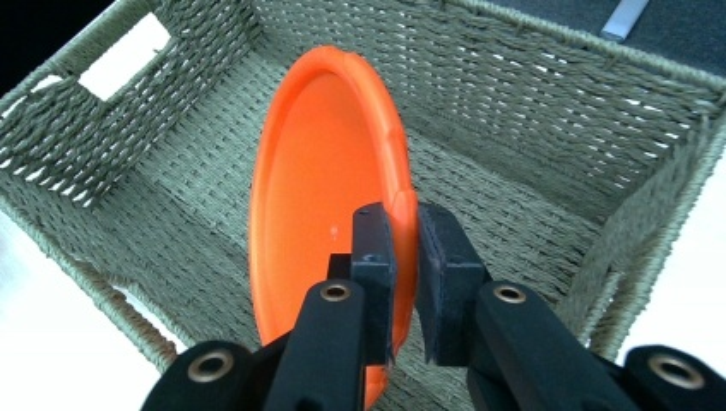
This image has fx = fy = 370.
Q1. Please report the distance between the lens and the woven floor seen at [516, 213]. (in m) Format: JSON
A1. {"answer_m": 0.284}

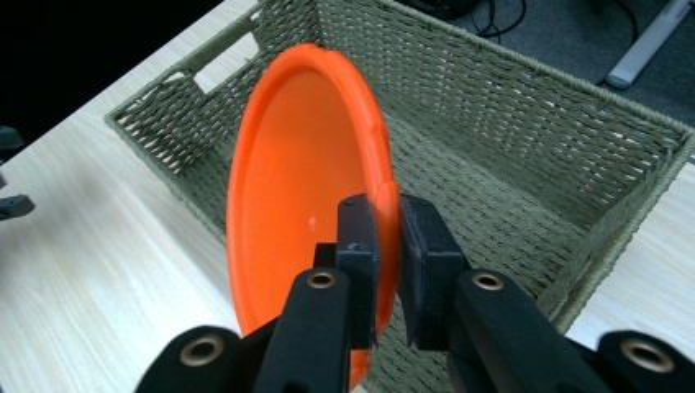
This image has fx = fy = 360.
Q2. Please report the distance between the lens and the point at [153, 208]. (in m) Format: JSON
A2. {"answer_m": 0.414}

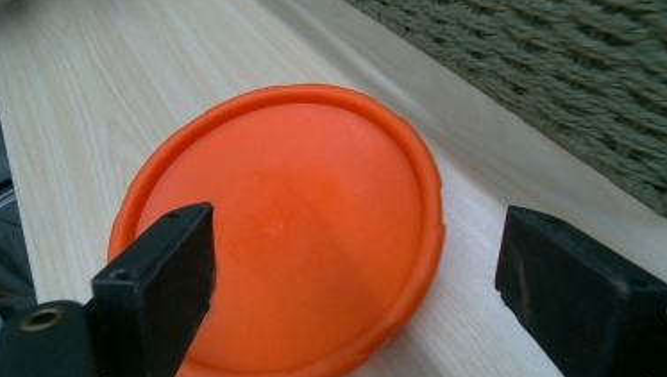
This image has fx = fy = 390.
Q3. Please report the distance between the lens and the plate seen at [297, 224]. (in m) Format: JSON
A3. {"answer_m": 0.180}

